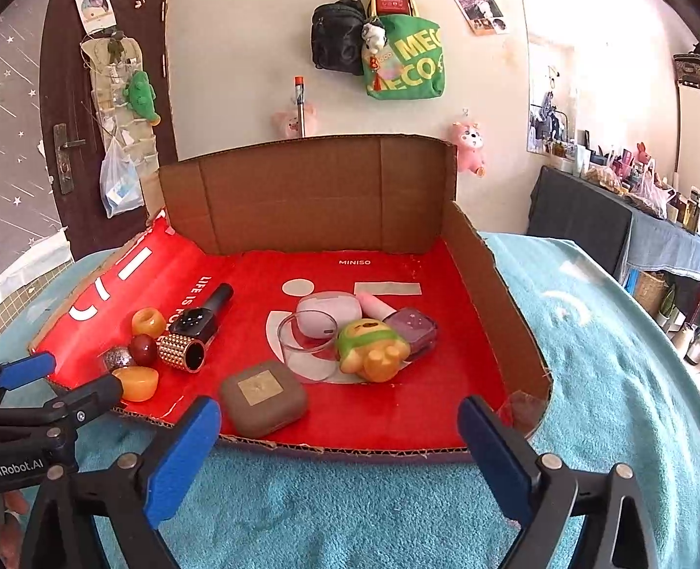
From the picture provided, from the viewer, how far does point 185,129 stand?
1.223 meters

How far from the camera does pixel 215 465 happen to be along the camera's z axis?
0.458 ft

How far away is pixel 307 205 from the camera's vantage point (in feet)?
1.089

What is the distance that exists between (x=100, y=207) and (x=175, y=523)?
1.179m

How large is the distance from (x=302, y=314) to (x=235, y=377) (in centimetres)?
7.2

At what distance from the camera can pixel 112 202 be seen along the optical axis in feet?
2.668

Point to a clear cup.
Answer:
[306, 346]

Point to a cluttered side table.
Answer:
(631, 219)

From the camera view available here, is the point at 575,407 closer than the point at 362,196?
Yes

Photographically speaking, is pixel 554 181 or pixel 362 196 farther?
pixel 554 181

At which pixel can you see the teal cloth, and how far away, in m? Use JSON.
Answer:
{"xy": [338, 537], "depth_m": 0.107}

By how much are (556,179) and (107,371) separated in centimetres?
155.0

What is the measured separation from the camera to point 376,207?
32.6 cm

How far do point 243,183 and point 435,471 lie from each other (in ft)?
1.100

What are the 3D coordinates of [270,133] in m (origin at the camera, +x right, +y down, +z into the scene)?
(-0.361, -0.713, 1.246)

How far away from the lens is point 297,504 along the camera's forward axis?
123mm

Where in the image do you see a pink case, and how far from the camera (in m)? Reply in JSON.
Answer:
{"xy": [320, 312], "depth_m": 0.222}

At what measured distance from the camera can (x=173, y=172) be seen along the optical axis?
314 millimetres

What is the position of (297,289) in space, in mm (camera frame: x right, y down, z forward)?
(-52, 5, 293)

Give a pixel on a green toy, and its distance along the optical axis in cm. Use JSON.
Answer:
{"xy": [372, 348], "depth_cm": 17.5}

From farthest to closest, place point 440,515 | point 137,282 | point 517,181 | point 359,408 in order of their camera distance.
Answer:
1. point 517,181
2. point 137,282
3. point 359,408
4. point 440,515

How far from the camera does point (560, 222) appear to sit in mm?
1062

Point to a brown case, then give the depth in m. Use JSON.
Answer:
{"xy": [264, 397], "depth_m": 0.159}
